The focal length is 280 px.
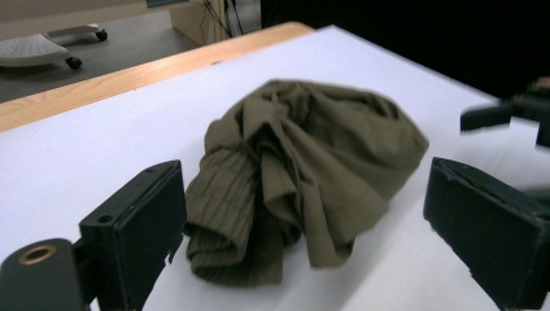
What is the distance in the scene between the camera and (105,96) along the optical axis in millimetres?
378

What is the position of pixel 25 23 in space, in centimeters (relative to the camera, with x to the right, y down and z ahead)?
(-93.3, -49.2, 104.5)

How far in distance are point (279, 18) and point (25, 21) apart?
1027 millimetres

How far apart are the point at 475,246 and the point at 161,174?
0.09m

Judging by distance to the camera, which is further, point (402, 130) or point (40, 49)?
point (40, 49)

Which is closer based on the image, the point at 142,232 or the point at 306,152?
the point at 142,232

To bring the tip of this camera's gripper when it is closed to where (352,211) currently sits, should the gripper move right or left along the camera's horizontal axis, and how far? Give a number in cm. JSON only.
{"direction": "right", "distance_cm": 3.4}

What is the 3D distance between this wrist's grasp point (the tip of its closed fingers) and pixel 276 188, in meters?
0.04

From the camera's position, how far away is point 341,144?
20.8cm

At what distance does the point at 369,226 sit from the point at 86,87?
16.31 inches

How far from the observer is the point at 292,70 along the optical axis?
1.408ft

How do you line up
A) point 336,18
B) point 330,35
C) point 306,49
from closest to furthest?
point 306,49
point 330,35
point 336,18

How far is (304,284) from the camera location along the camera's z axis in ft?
0.68

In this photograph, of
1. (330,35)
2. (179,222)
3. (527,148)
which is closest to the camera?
(179,222)

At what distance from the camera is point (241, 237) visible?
0.496 feet

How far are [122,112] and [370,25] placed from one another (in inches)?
39.94

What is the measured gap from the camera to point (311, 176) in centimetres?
16.3

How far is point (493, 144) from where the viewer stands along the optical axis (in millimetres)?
339

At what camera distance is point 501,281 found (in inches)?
2.69

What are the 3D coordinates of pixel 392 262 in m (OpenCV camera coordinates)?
(0.094, 0.086, 0.226)

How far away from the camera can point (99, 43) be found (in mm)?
1691

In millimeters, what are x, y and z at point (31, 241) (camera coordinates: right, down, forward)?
(-187, 66, 215)

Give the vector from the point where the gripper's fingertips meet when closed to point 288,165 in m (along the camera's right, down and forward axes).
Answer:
(-0.002, -0.002, 0.050)

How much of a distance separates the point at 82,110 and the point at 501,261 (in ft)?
1.27

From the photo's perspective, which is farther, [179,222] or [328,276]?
[328,276]

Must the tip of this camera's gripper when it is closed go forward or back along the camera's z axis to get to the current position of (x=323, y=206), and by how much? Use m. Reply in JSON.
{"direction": "forward", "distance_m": 0.045}

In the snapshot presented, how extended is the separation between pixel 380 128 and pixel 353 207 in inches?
3.00
